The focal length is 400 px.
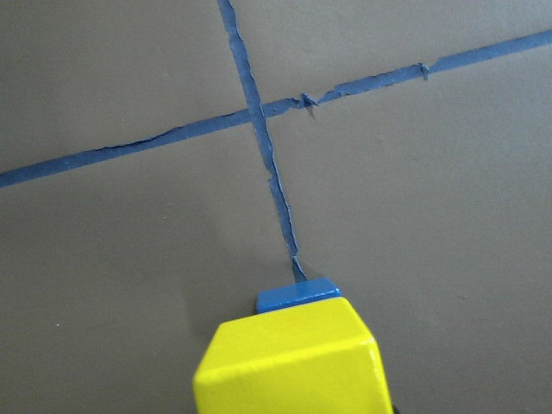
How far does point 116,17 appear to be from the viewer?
0.921ft

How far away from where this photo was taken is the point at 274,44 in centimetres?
28.6

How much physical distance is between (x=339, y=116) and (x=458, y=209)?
0.354 feet

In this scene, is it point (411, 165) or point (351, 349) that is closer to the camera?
point (351, 349)

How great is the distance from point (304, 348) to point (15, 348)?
231mm

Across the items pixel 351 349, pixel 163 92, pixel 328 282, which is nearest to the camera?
pixel 351 349

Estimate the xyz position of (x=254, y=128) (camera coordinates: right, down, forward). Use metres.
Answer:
(-0.016, -0.057, 0.283)

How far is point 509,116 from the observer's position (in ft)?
0.958

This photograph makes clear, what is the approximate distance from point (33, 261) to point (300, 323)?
0.673ft

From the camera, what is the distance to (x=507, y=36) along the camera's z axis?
0.294 m

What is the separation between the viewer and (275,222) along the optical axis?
28.1 cm

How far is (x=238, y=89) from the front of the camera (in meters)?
0.283

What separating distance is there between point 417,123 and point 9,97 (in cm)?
28.5

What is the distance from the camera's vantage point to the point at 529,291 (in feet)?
0.943

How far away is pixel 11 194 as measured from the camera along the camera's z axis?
0.273m

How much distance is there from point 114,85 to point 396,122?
20.0 centimetres

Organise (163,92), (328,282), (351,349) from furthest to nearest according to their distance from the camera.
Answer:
1. (163,92)
2. (328,282)
3. (351,349)

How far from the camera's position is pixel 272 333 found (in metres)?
0.160

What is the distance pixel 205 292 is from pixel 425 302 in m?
0.155

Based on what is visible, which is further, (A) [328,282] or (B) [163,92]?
(B) [163,92]

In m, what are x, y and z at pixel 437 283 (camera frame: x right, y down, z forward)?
(0.114, 0.052, 0.285)

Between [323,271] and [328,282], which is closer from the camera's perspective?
[328,282]

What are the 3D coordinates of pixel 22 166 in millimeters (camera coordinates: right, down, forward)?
(-174, -30, 274)
